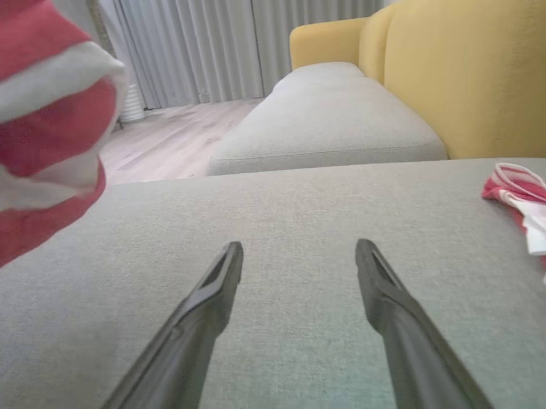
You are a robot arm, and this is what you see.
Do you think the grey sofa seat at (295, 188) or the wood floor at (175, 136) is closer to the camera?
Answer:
the grey sofa seat
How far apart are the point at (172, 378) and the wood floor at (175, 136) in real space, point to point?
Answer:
102.2 inches
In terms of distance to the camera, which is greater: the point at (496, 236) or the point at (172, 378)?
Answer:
the point at (496, 236)
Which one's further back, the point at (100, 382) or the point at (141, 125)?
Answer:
the point at (141, 125)
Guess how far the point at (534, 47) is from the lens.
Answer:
16.2 inches
